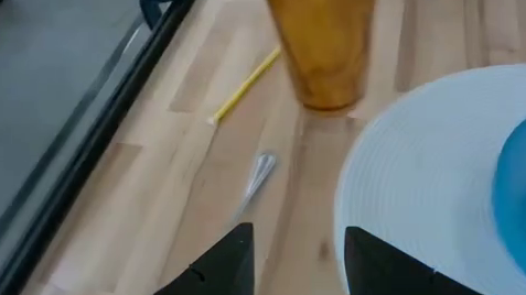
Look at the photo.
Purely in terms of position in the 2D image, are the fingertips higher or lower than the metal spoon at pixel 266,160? In the 2D image, the fingertips appear lower than the metal spoon at pixel 266,160.
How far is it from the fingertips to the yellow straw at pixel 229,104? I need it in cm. My estimate: 33.6 cm.
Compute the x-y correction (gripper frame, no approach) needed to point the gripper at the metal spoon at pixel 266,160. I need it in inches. Move 0.6 in left and 2.2 in down.
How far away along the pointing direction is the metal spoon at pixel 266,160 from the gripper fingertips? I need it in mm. Looks like 262 mm.
